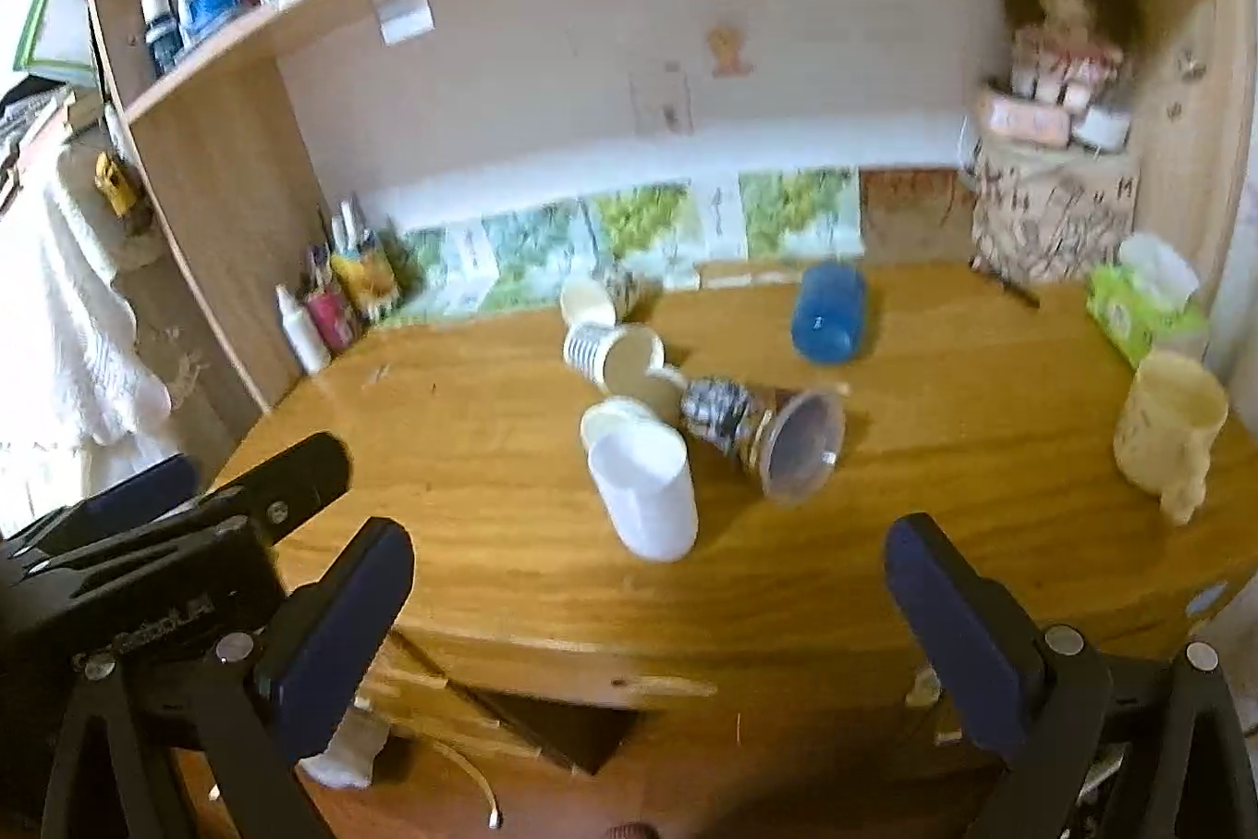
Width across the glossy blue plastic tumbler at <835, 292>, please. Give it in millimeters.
65 millimeters

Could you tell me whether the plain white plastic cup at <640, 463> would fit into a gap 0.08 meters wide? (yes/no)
Yes

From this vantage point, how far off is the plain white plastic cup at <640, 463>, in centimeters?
36.7 centimeters

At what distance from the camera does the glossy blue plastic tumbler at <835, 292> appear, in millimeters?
518 millimeters

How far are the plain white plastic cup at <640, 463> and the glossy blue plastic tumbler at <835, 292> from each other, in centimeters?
26.9 centimeters

